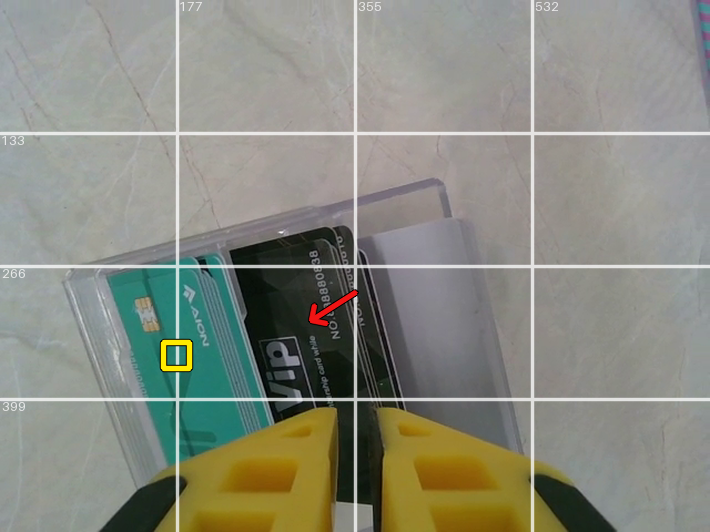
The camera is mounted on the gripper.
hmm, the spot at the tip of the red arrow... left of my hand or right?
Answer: Left.
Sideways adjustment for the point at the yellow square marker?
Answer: 0.053 m to the left.
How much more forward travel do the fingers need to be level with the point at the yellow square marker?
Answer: ~0.036 m.
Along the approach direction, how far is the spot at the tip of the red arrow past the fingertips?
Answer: ~0.038 m.
